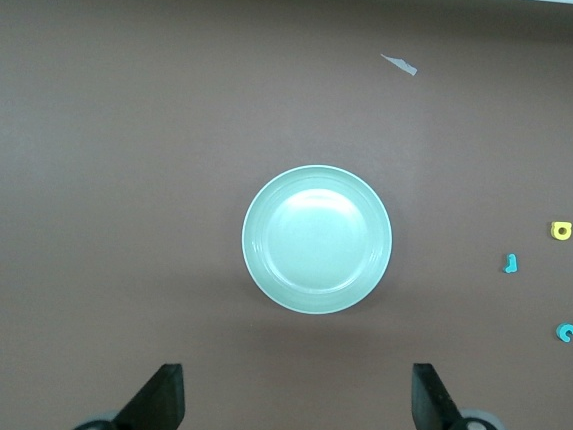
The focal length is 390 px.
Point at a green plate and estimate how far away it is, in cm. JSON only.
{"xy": [316, 230], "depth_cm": 52.9}
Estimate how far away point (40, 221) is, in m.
0.538
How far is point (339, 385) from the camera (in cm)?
54.0
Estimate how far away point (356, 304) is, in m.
0.538
